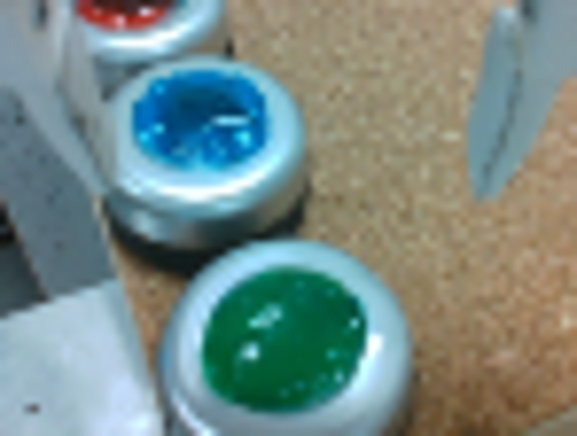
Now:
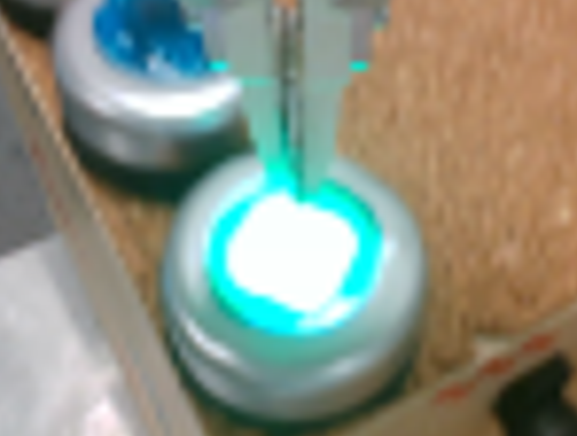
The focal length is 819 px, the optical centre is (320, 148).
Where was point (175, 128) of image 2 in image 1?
[194, 211]
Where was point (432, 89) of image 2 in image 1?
[450, 188]
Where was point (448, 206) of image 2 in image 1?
[452, 304]
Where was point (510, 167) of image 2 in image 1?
[518, 270]
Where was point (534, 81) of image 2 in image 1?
[551, 188]
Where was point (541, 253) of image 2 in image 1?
[539, 359]
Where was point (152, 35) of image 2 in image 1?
[182, 125]
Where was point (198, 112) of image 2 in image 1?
[216, 199]
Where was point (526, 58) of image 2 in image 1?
[546, 164]
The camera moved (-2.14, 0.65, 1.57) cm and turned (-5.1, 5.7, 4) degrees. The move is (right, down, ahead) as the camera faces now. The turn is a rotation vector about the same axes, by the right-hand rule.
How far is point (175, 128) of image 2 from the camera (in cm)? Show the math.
Match in image 1: (194, 211)
Lens distortion: small
With the camera's turn undone = (194, 211) rotated by (5.1, -5.7, -4) degrees = (112, 150)
Parallax in x = 112 − 175 = -63 px
Pixels from centre = 112 − 320 = -208 px
Depth = (focal length × move right − pixels from centre × move ahead) ÷ parallax = (819 × (-2.14) − (-208) × 1.57) ÷ (-63) = (-1752.66 − (-326.56)) ÷ (-63) = -1426.1 ÷ (-63) = 22.6 cm
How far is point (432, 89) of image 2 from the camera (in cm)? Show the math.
Match in image 1: (450, 188)
Lens distortion: small
With the camera's turn undone = (450, 188) rotated by (5.1, -5.7, -4) degrees = (367, 109)
Parallax in x = 367 − 432 = -65 px
Pixels from centre = 367 − 320 = 47 px
Depth = (focal length × move right − pixels from centre × move ahead) ÷ parallax = (819 × (-2.14) − 47 × 1.57) ÷ (-65) = (-1752.66 − 73.79) ÷ (-65) = -1826.45 ÷ (-65) = 28.1 cm
